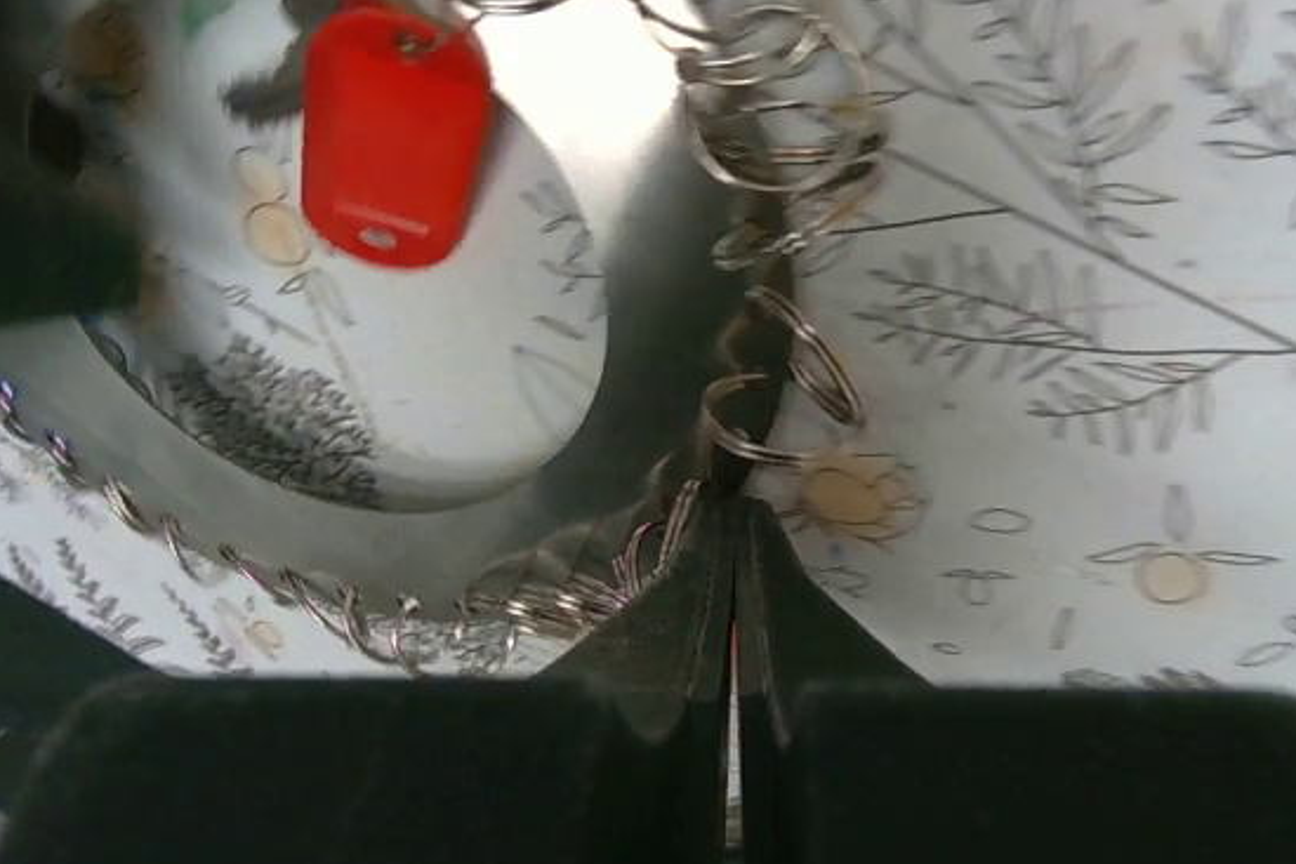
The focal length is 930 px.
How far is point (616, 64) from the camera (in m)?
0.122
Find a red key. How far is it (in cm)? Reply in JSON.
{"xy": [397, 90], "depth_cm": 12.4}
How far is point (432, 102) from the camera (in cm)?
12.4
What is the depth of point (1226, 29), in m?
0.101
